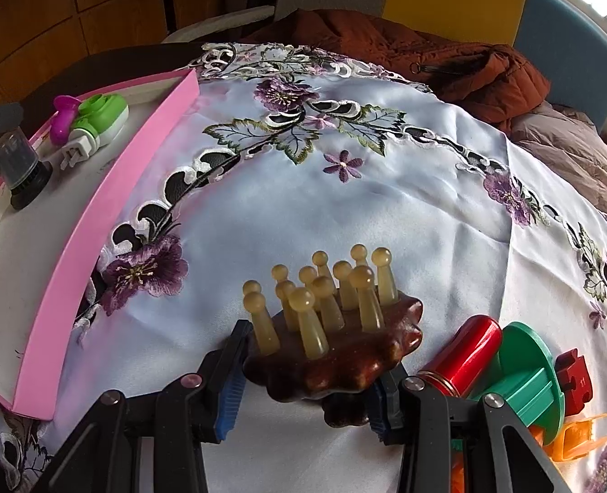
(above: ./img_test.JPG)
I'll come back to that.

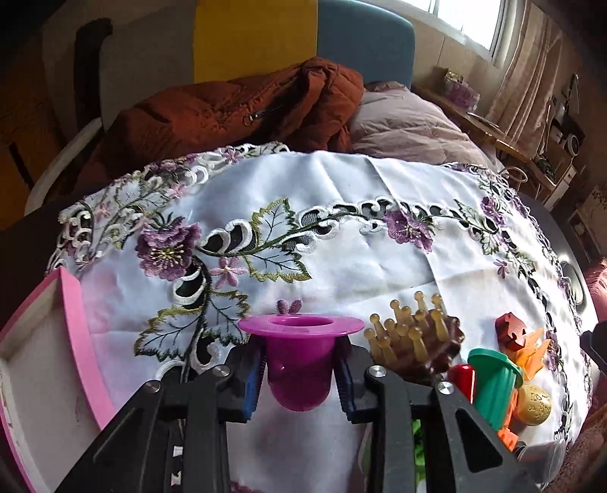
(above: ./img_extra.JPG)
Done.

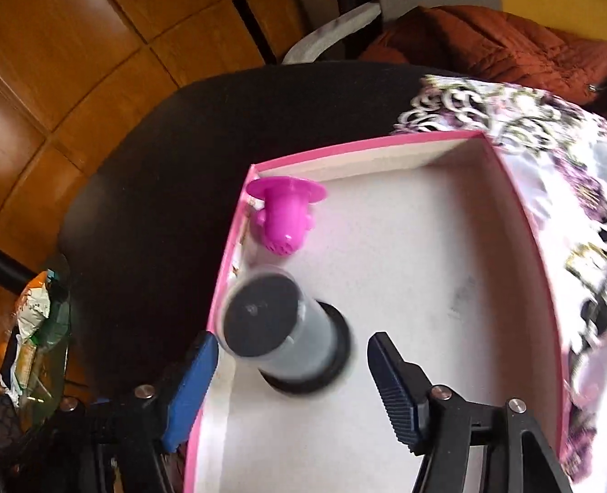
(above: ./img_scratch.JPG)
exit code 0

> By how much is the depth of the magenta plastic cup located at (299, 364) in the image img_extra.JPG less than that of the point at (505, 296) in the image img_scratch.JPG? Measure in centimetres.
3.6 cm
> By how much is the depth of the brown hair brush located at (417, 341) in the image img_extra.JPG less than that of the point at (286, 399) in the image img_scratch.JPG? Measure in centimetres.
4.0 cm
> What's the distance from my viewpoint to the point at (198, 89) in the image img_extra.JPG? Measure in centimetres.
45.1 cm
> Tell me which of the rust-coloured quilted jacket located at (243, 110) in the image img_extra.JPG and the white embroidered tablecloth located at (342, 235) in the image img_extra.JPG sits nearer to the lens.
the white embroidered tablecloth
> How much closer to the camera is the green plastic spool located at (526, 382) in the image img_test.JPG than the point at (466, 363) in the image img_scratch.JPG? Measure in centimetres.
3.6 cm
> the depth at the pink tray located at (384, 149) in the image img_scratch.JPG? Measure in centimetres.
19.1 cm
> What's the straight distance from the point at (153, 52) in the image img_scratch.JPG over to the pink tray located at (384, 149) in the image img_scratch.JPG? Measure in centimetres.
84.9 cm
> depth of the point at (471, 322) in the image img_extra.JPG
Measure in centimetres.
16.8 cm
